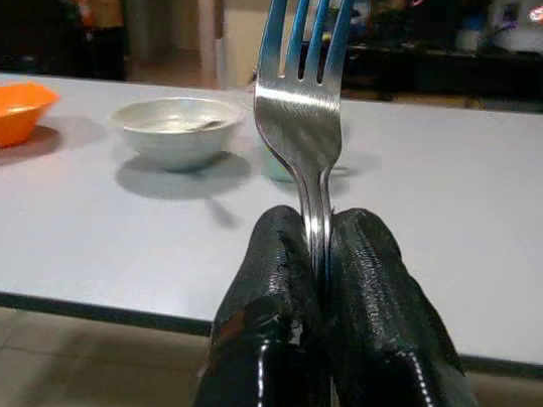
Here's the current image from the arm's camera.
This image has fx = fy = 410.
From the lens, the fork located at [301, 110] is about eleven centimetres away.
From the lens, the spot at [331, 53] is about eleven centimetres away.
From the lens, the spot at [57, 270] is about thirty-two centimetres away.
